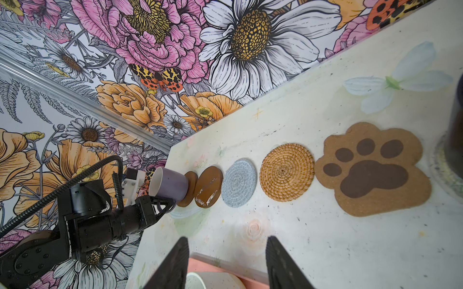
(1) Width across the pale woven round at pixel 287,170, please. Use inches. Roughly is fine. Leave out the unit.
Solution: 4
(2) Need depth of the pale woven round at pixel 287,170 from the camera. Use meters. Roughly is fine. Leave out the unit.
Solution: 0.30
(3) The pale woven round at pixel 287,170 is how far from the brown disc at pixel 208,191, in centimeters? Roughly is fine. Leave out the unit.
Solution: 22
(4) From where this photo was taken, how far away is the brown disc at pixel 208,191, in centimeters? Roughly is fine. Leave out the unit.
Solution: 43
